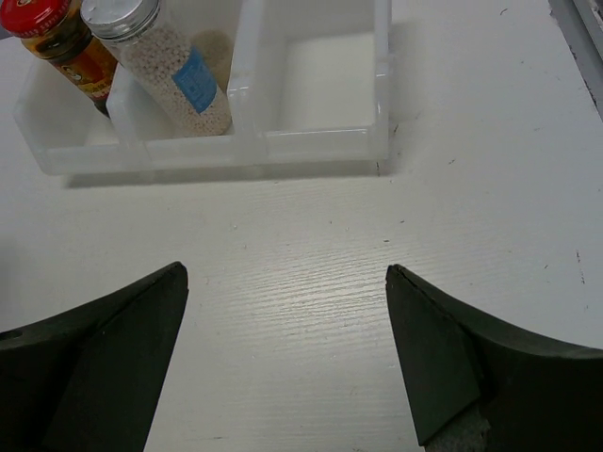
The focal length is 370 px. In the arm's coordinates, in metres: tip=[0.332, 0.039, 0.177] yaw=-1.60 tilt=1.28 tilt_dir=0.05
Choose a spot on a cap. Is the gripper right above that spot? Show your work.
Cap: pixel (114, 19)
Spot straight below the gripper: (343, 326)
Gap right in the image ≈ -0.133 m
Gap up in the image ≈ 0.193 m
Image right, in the arm's axes = (cos(yaw), sin(yaw)) = (cos(-1.60), sin(-1.60)) = (-0.029, -1.000)
Image up, in the arm's axes = (-sin(yaw), cos(yaw)) = (1.000, -0.029)
Move = gap right * image right + gap up * image up = -0.133 * (-0.029, -1.000) + 0.193 * (1.000, -0.029) = (0.197, 0.127) m
Target = tip + move = (0.332, 0.039) + (0.197, 0.127) = (0.529, 0.166) m
Distance to move = sqrt(0.197^2 + 0.127^2) = 0.234 m
Lined up (within 0.02 m)? 0.234 >= 0.02, so no
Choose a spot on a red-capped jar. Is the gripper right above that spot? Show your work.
Red-capped jar: pixel (51, 28)
Spot straight below the gripper: (343, 326)
Gap right in the image ≈ -0.224 m
Gap up in the image ≈ 0.237 m
Image right, in the arm's axes = (cos(yaw), sin(yaw)) = (cos(-1.60), sin(-1.60)) = (-0.029, -1.000)
Image up, in the arm's axes = (-sin(yaw), cos(yaw)) = (1.000, -0.029)
Move = gap right * image right + gap up * image up = -0.224 * (-0.029, -1.000) + 0.237 * (1.000, -0.029) = (0.243, 0.217) m
Target = tip + move = (0.332, 0.039) + (0.243, 0.217) = (0.575, 0.256) m
Distance to move = sqrt(0.243^2 + 0.217^2) = 0.326 m
Lined up (within 0.02 m)? 0.326 >= 0.02, so no
